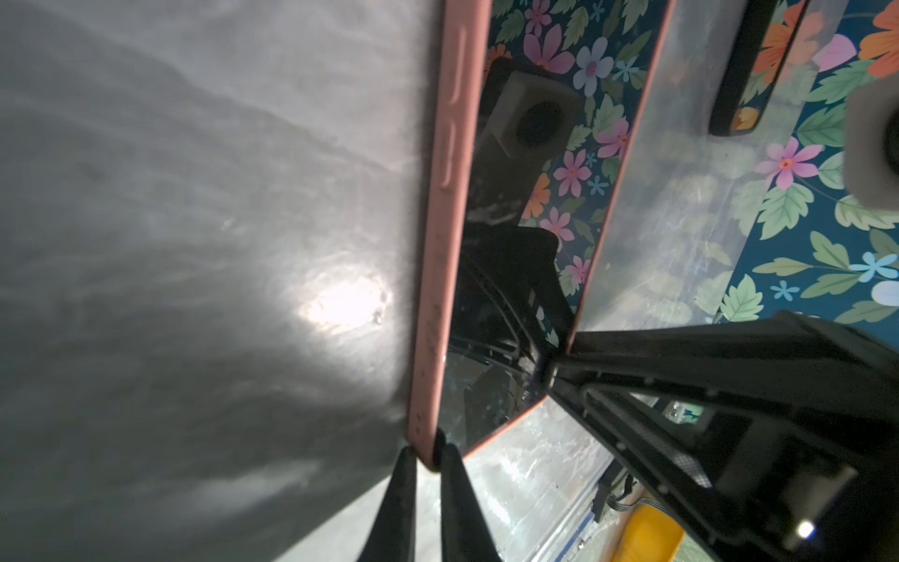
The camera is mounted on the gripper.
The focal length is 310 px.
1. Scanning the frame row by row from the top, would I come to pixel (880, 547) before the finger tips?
No.
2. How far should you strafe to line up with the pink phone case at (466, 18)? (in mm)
Looks like 7 mm right.
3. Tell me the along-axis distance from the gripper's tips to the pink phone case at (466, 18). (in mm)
Around 8 mm to go.
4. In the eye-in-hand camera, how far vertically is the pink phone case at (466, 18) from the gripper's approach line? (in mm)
Should be 102 mm up.
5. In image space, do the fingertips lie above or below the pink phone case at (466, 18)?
The fingertips appear below the pink phone case at (466, 18) in the photo.
